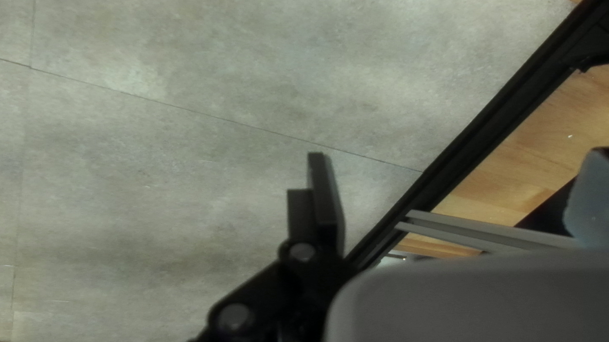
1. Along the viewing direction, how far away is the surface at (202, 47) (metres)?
0.269 m.
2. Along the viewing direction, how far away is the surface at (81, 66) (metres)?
0.266 m.
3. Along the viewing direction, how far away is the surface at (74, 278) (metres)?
0.427 m.
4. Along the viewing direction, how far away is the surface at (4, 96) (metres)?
0.273 m.
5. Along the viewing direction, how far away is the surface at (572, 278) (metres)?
0.079 m.
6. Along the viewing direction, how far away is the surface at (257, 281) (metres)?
0.108 m.
